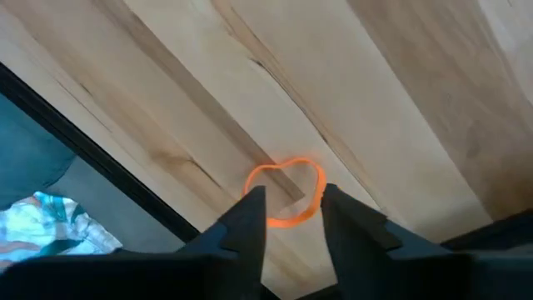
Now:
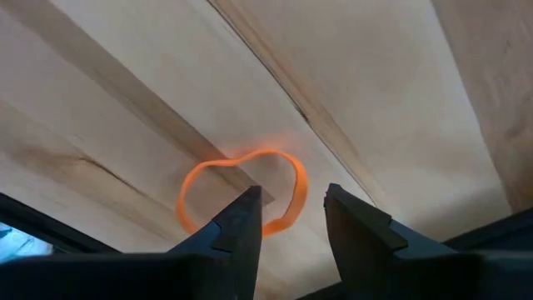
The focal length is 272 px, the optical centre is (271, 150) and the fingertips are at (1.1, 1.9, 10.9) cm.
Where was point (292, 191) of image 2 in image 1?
[316, 189]
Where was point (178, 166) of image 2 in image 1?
[244, 168]
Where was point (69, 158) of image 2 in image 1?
[181, 159]
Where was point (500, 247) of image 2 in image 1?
[489, 248]
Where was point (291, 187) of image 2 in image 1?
[316, 186]
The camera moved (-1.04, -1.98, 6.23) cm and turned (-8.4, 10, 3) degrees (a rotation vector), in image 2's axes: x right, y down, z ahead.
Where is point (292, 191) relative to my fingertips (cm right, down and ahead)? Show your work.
In image 1: (316, 189)
Lens distortion: small
Without the rotation = (316, 189) rotated by (8.4, -10, -3) degrees = (269, 147)
Disparity in y = 147 - 191 = -44 px
Pixels from centre = 147 - 150 = -3 px
Depth = (focal length * move down - pixels from centre * move ahead) / disparity = (272 * (-1.98) - (-3) * 6.23) / (-44) = (-538.56 - (-18.69)) / (-44) = -519.87 / (-44) = 11.8 cm
Right of the camera = (x - centre x) * depth / focal length = (292 - 271) * 11.8 / 272 = 0.9 cm
Down from the camera = (y - centre y) * depth / focal length = (191 - 150) * 11.8 / 272 = 1.8 cm
Offset = (right, down, depth) - fingertips = (0.9, 1.8, 11.8) - (1.1, 1.9, 10.9) = (-0.2, -0.1, 0.9) cm
Between the fingers? maybe
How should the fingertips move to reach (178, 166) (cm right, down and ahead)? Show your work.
In image 1: (244, 168)
Lens distortion: small
Without the rotation = (244, 168) rotated by (8.4, -10, -3) degrees = (195, 131)
Disparity in y = 131 - 166 = -35 px
Pixels from centre = 131 - 150 = -19 px
Depth = (focal length * move down - pixels from centre * move ahead) / disparity = (272 * (-1.98) - (-19) * 6.23) / (-35) = (-538.56 - (-118.37)) / (-35) = -420.19 / (-35) = 12.0 cm
Right of the camera = (x - centre x) * depth / focal length = (178 - 271) * 12.0 / 272 = -4.1 cm
Down from the camera = (y - centre y) * depth / focal length = (166 - 150) * 12.0 / 272 = 0.7 cm
Offset = (right, down, depth) - fingertips = (-4.1, 0.7, 12.0) - (1.1, 1.9, 10.9) = (-5.2, -1.2, 1.1) cm
Between the fingers? no
